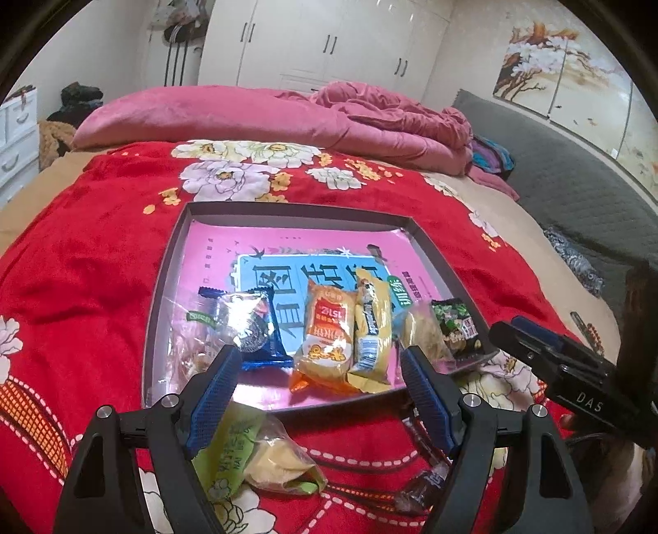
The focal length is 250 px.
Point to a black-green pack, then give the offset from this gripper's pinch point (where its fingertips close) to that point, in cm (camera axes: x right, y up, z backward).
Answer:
[456,325], offset (13.2, -0.8, -9.5)

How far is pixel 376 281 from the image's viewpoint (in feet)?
0.772

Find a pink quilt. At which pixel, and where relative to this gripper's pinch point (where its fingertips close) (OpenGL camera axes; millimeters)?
[287,119], offset (-93, 448, -417)

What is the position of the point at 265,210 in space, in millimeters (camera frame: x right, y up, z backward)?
(-70, 85, -290)

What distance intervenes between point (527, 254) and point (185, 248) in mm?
753

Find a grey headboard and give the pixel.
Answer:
(575,185)

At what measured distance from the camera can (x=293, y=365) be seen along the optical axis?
0.164 metres

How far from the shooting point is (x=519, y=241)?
0.573 meters

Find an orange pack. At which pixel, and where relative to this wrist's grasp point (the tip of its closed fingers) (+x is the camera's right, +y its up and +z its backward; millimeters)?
(326, 333), offset (2, -3, -53)

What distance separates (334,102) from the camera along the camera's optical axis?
80.4 centimetres

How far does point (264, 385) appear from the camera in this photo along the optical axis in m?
0.169

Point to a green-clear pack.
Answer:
(254, 456)

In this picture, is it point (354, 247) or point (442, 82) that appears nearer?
point (354, 247)

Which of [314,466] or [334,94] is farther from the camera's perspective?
[334,94]

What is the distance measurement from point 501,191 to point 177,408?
164.1 centimetres

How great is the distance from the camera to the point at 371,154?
26.29 inches

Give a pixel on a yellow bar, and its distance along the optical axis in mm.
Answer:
(372,325), 205 mm

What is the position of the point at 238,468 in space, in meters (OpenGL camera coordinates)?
(-0.049, -0.107, -0.110)

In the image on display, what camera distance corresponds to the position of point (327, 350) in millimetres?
177

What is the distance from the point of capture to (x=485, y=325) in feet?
0.755

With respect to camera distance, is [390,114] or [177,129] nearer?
[177,129]

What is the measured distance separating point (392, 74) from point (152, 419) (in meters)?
3.073

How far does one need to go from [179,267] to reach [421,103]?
3161mm
